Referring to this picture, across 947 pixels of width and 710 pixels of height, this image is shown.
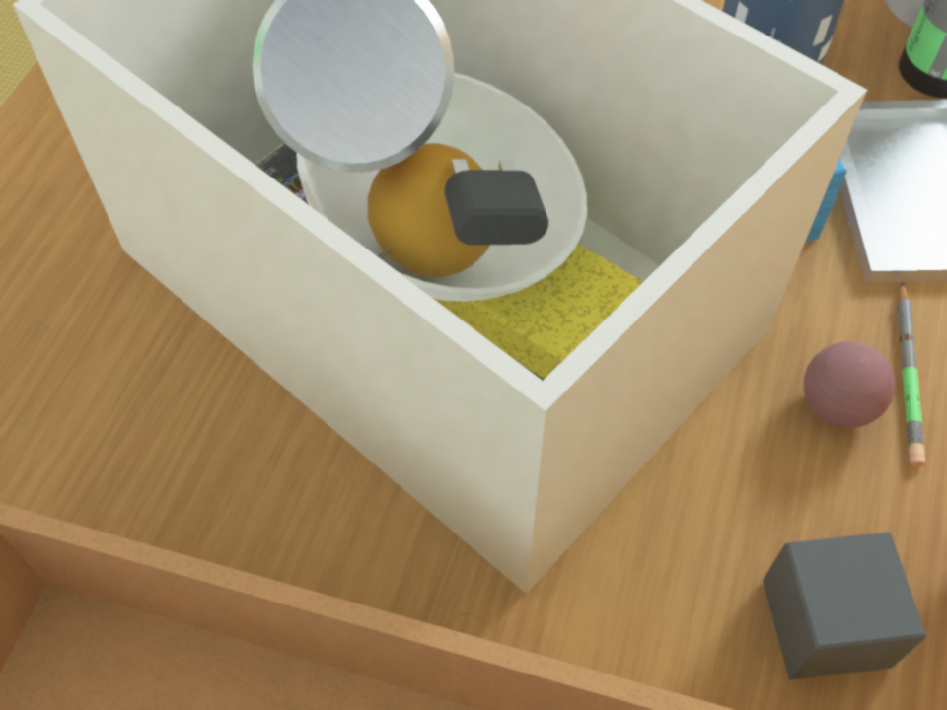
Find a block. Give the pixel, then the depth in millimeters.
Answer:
(841, 605), 439 millimeters

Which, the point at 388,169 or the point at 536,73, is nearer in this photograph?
the point at 388,169

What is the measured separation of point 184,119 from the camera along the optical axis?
16.55 inches

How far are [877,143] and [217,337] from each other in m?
0.403

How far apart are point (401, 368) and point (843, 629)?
20.9 cm

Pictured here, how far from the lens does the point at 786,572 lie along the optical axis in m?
0.458

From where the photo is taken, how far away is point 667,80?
0.491 metres

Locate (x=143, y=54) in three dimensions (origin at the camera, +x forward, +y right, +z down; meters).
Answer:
(0.519, -0.161, -0.146)

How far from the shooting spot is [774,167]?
405 millimetres

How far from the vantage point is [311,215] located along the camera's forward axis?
393 mm

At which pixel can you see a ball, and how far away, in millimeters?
(848,385), 506 millimeters

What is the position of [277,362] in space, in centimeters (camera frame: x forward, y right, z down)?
(53.0, -9.8, 0.4)

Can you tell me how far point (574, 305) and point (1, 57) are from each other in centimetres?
188.4

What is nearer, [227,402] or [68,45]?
[68,45]

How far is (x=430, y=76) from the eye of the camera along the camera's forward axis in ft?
1.473

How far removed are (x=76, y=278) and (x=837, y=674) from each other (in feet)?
1.444

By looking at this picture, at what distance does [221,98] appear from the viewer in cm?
57.8

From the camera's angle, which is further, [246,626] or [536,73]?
[536,73]

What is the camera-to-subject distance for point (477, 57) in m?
0.583
